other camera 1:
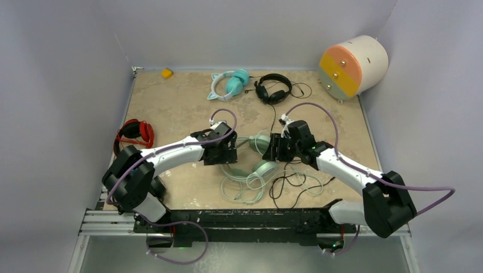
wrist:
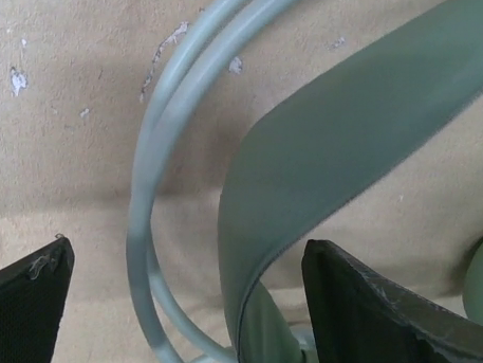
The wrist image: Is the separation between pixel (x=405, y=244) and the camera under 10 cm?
Nope
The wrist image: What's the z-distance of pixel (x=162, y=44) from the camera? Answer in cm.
The camera is separated from pixel (x=162, y=44) by 14.7 cm.
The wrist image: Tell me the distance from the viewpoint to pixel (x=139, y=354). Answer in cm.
Relative to the camera, pixel (x=139, y=354) sits at a depth of 20.6 cm.
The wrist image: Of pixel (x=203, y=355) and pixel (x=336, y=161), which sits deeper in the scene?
In terms of distance to the camera, between pixel (x=203, y=355) and pixel (x=336, y=161) the larger belongs to pixel (x=203, y=355).
